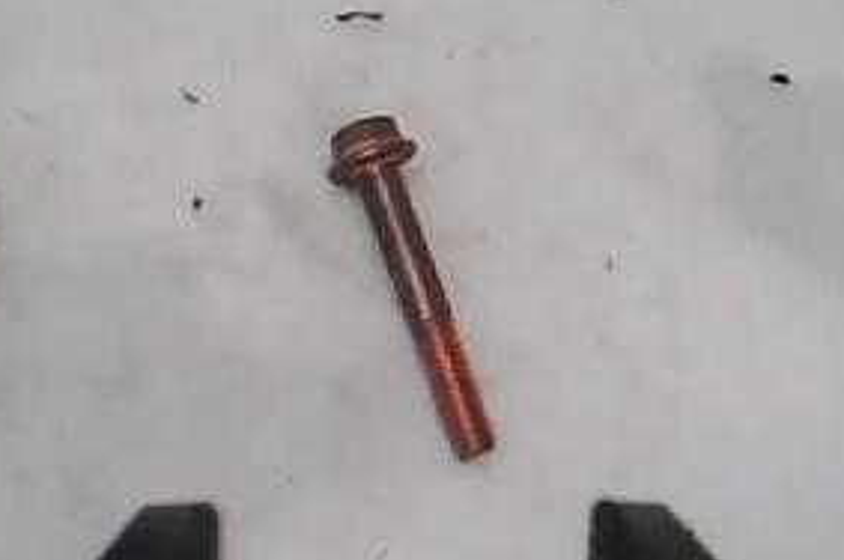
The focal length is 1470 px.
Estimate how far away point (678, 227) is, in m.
0.328
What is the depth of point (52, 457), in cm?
26.6
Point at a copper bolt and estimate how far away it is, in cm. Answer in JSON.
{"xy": [371, 147], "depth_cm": 29.9}
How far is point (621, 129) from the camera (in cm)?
33.4
